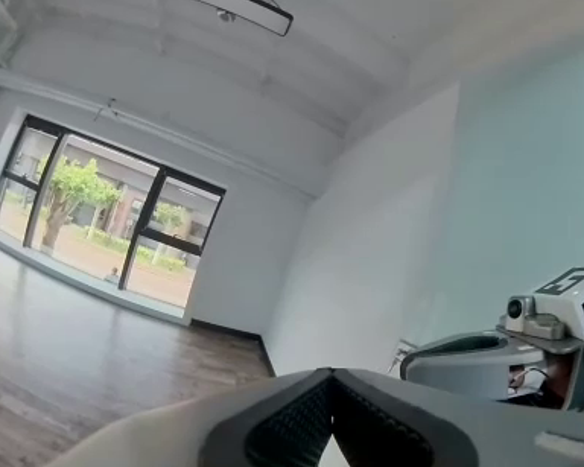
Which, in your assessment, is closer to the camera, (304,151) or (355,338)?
(355,338)

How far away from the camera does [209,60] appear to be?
8.203 ft

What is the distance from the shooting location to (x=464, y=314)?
591mm

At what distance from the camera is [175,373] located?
1.60 m

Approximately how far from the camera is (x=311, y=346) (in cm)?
151.3

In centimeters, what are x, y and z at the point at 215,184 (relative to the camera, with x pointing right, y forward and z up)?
(-92.6, 276.1, 58.8)

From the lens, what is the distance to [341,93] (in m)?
2.67

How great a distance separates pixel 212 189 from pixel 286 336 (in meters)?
1.93

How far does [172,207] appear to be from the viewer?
2753mm

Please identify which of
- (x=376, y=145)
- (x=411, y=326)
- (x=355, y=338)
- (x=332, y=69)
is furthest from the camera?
(x=332, y=69)

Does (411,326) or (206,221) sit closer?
(411,326)

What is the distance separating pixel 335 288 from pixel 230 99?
8.414 feet

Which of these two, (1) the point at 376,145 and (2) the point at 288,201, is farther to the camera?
(2) the point at 288,201

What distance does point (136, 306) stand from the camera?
2.38 meters

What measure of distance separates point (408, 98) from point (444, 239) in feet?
5.14

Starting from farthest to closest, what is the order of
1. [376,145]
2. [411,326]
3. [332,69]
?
[332,69], [376,145], [411,326]

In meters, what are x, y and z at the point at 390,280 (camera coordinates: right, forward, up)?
(0.477, 1.038, -0.228)

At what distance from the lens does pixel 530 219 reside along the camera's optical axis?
483 mm

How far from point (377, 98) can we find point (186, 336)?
3.48 m

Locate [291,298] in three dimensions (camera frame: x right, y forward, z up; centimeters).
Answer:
(-1.8, 225.5, -65.4)

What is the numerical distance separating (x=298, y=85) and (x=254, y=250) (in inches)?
84.54

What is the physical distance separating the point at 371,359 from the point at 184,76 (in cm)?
340.1

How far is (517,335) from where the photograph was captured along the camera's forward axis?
0.11 metres
